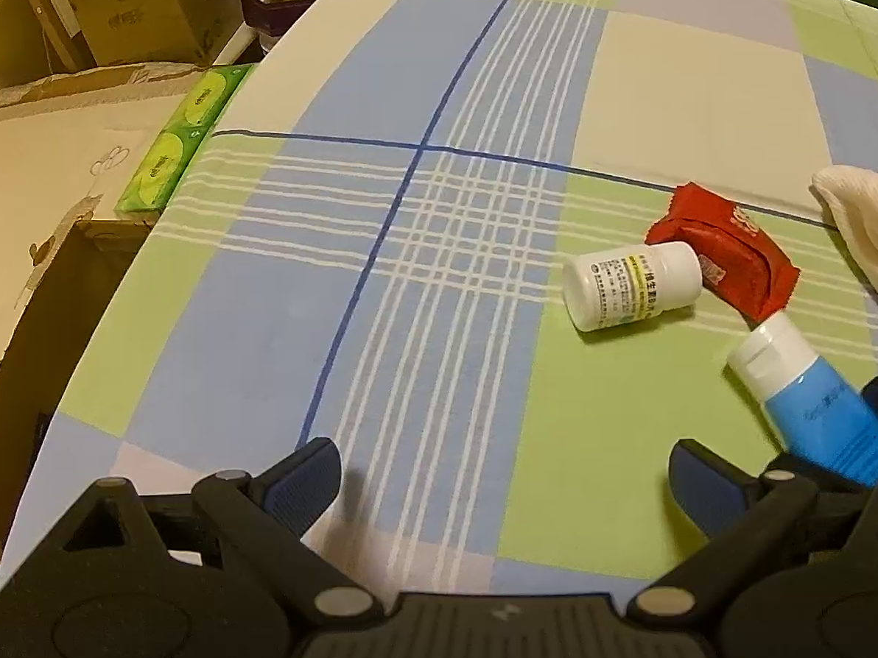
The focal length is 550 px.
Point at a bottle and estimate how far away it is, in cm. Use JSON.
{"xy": [616, 286], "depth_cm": 18.9}
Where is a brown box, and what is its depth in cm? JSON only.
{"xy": [146, 1], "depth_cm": 71.0}
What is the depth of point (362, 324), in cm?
20.8
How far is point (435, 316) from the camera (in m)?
0.211
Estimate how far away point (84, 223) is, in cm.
43.7
